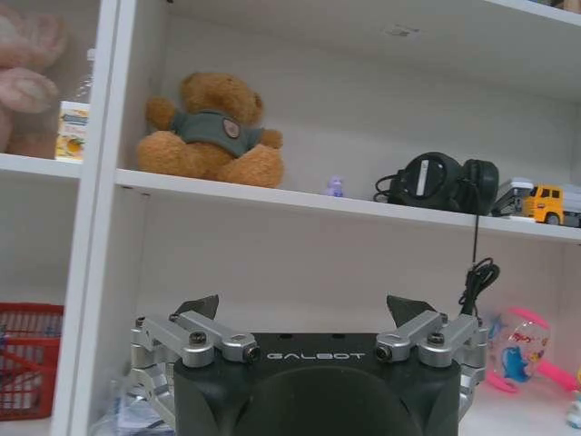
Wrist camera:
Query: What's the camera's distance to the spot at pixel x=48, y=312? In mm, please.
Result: Approx. 613 mm.
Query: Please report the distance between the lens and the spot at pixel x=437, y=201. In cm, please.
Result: Approx. 54.8 cm.
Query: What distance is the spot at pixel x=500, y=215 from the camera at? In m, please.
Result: Approx. 0.674 m.
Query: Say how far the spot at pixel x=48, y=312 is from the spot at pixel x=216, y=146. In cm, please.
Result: Approx. 41.5 cm.
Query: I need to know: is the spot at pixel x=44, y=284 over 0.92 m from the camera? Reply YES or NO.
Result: NO.
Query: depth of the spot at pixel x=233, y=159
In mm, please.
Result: Approx. 571 mm.
